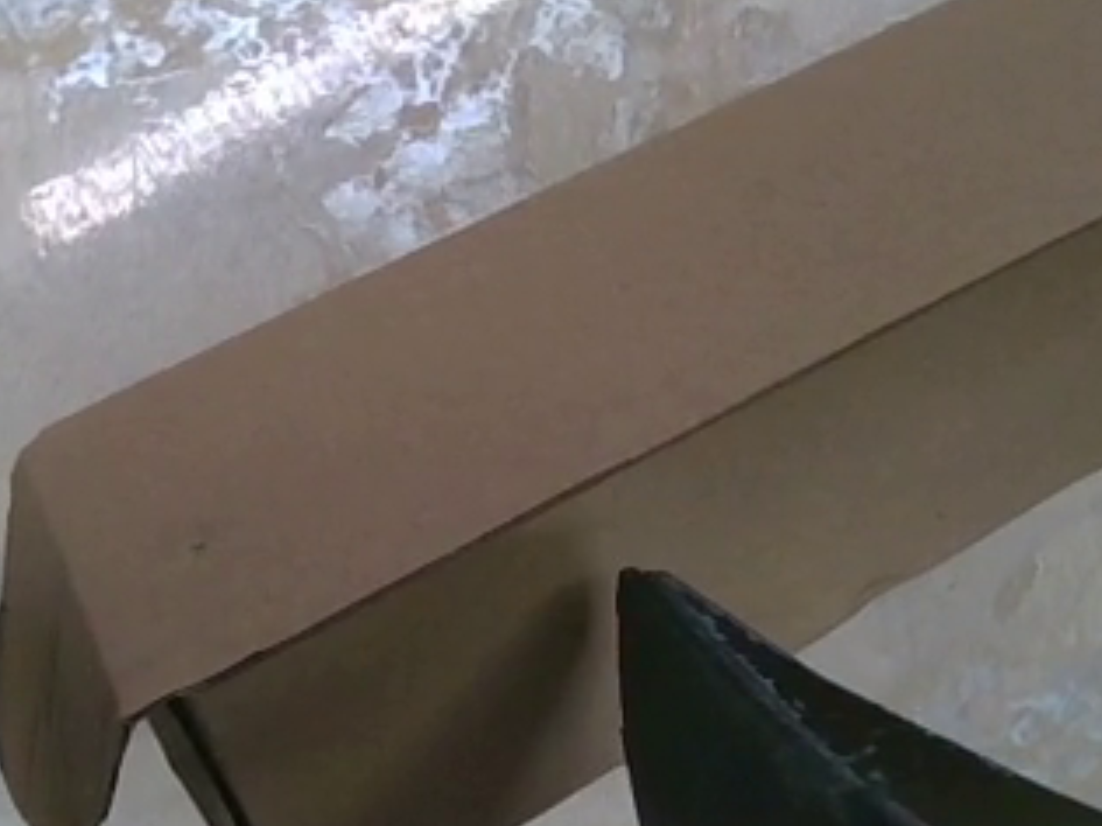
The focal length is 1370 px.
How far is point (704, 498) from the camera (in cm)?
16.7
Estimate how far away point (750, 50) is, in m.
0.272
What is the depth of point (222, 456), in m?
0.146
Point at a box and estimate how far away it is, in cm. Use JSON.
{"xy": [788, 351], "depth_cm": 14.0}
